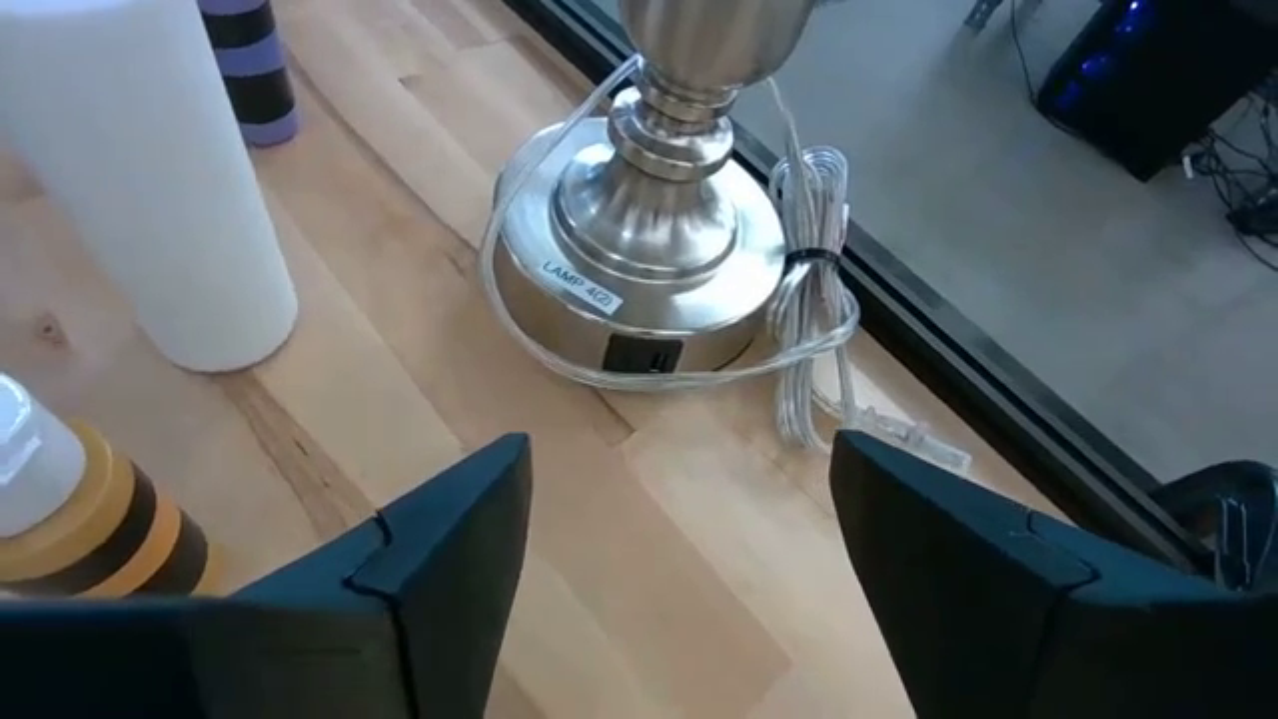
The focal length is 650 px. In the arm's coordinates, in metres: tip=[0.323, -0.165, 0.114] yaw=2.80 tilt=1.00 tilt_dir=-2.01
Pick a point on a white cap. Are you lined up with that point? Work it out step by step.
White cap: pixel (42, 450)
Where the gripper would land if lowered straight down: (608, 640)
Gap right in the picture ≈ -0.117 m
Gap up in the picture ≈ 0.006 m
Picture right, in the arm's axes = (cos(yaw), sin(yaw)) = (cos(2.80), sin(2.80)) = (-0.942, 0.335)
Picture up, in the arm's axes = (-sin(yaw), cos(yaw)) = (-0.335, -0.942)
Move = gap right × picture right + gap up × picture up = -0.117 × (-0.942, 0.335) + 0.006 × (-0.335, -0.942) = (0.108, -0.045) m
Target = tip + move = (0.323, -0.165) + (0.108, -0.045) = (0.431, -0.210) m
Length of the move = √(0.108² + (-0.045)²) = 0.117 m
Lined up (within 0.02 m)? 0.117 ≥ 0.02, so no
